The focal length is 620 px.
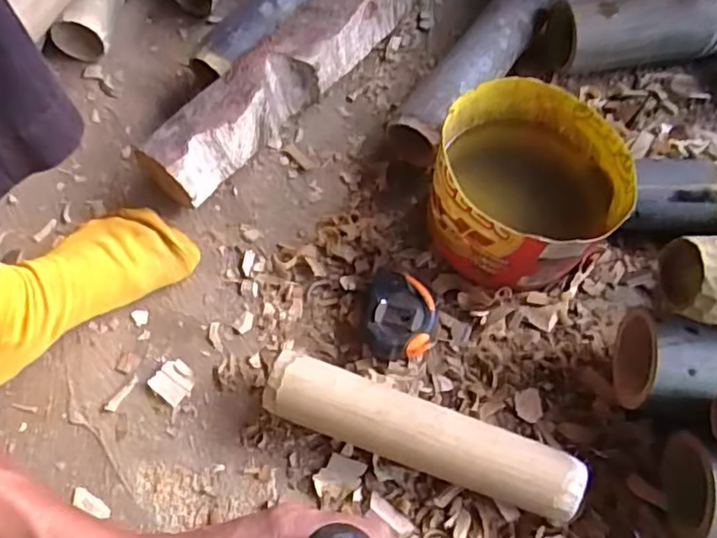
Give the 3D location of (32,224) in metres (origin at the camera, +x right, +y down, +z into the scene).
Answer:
(-0.293, -0.040, 0.553)

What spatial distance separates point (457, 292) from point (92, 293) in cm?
29.9

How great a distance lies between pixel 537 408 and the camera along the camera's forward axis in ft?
1.565

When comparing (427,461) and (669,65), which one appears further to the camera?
(669,65)

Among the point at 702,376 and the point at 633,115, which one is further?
the point at 633,115

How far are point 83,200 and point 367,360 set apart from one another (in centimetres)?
30.3

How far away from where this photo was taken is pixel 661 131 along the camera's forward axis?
563mm

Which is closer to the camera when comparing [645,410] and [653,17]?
[645,410]

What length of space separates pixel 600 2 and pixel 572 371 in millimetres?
333

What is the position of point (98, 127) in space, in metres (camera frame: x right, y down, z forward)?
(-0.253, -0.138, 0.599)

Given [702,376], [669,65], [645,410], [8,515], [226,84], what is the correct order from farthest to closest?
[669,65] > [226,84] > [645,410] > [702,376] > [8,515]

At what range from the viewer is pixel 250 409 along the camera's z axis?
19.31 inches

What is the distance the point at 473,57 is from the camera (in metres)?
0.551

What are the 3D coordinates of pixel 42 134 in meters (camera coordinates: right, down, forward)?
(-0.197, -0.084, 0.384)

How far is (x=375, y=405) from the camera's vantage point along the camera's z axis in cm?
43.5

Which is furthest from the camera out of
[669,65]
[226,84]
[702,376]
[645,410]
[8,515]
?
[669,65]

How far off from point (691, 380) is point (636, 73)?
33.7cm

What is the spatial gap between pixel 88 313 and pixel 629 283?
455 mm

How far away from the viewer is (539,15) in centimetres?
58.3

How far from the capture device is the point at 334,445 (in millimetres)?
475

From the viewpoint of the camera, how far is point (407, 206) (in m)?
0.566

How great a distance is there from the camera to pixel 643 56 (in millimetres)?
585

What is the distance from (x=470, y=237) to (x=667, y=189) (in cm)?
16.5
